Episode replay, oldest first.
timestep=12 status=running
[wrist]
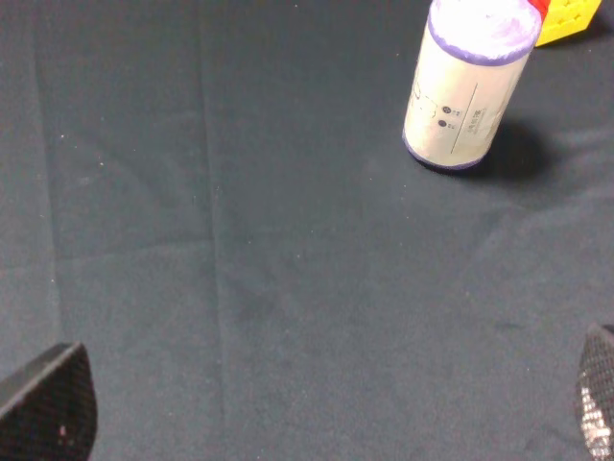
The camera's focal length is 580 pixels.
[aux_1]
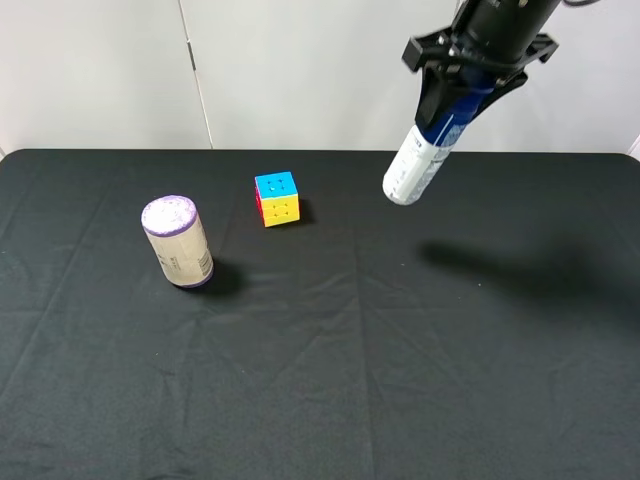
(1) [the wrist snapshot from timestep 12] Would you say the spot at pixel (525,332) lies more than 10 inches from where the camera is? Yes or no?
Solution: yes
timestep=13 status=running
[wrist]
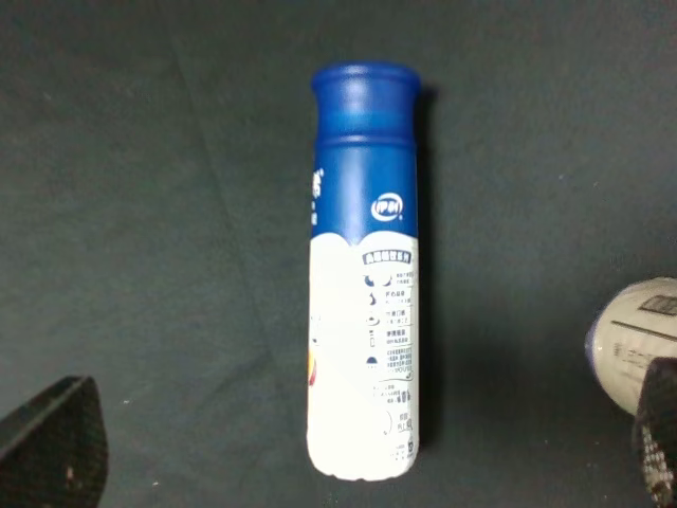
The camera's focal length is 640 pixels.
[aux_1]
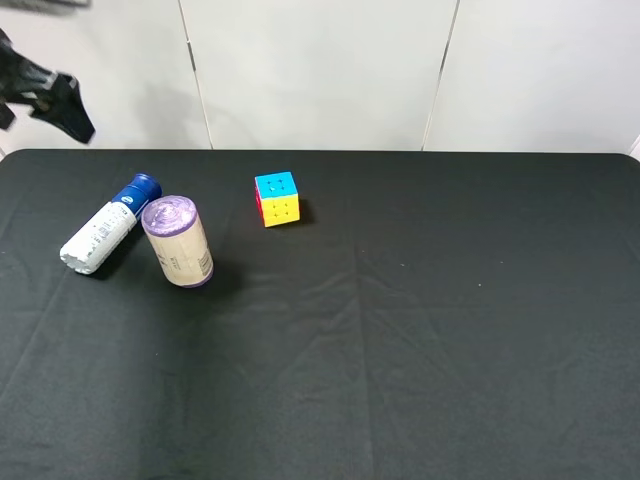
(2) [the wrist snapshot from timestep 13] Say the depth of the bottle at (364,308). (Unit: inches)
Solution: Depth: 11 inches.
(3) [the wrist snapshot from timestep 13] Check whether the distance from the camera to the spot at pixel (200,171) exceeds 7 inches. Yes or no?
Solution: yes
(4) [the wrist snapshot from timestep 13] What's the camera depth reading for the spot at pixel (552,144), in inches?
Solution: I'd say 13 inches.
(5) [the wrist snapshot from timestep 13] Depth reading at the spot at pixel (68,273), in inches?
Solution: About 13 inches from the camera.
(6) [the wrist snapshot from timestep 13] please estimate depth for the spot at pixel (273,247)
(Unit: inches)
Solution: It's 13 inches away.
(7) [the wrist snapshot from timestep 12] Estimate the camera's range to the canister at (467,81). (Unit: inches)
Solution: I'd say 14 inches.
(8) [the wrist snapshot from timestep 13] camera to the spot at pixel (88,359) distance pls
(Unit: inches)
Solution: Looks like 13 inches.
